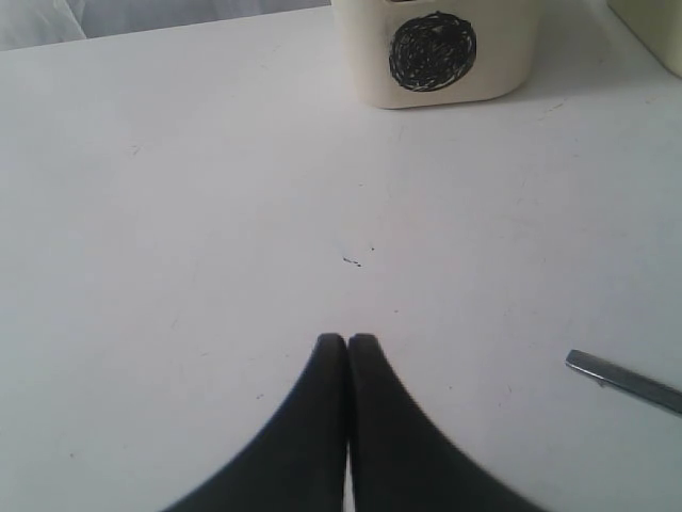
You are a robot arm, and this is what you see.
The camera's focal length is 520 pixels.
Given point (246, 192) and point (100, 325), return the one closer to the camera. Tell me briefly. Closer: point (100, 325)
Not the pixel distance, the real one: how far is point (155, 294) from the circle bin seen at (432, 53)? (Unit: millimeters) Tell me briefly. ~234 millimeters
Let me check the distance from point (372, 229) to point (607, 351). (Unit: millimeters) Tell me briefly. Around 139 millimeters.
